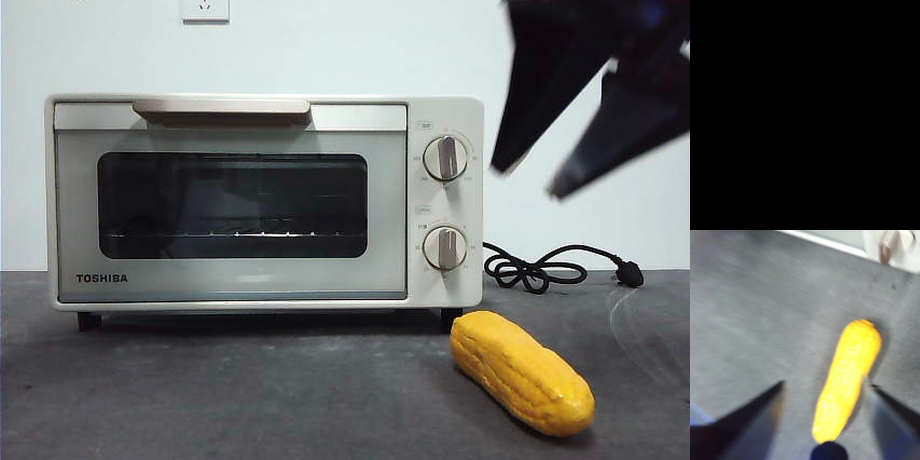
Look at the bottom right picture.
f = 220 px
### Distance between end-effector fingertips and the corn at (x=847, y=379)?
9.0 centimetres

